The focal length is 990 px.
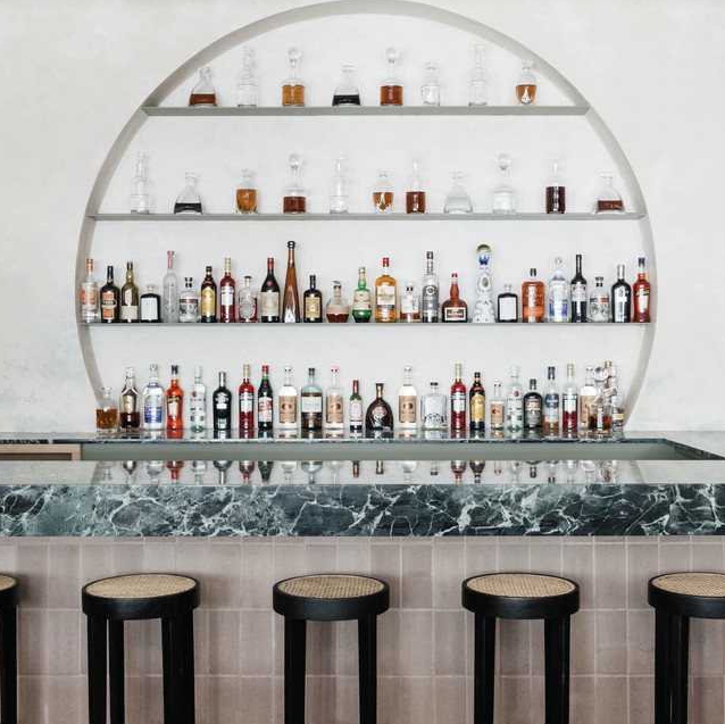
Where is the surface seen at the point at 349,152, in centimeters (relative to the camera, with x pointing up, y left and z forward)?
(94, 6, 446)

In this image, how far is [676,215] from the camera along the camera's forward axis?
14.2 ft

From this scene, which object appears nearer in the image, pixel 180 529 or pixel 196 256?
pixel 180 529

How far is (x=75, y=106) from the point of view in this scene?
431 cm

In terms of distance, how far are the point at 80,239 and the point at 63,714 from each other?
2.23m

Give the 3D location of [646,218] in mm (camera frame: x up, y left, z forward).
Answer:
(635, -1255, 4405)

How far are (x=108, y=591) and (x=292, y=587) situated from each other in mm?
460

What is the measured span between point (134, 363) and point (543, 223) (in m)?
1.95

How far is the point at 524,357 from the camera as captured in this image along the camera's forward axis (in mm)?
4495

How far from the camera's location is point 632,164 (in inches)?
170

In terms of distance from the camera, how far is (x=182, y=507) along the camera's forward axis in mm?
2427

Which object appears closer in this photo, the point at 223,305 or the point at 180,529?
the point at 180,529

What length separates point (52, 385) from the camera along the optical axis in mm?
4344

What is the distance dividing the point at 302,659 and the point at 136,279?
248 cm

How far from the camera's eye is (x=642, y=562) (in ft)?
9.01

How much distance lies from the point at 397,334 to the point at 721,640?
2.11m

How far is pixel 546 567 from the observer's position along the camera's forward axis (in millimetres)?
2736

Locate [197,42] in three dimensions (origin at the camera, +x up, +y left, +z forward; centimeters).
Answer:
(140, 72, 432)

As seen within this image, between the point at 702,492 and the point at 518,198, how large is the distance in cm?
226

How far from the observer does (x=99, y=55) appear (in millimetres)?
4306
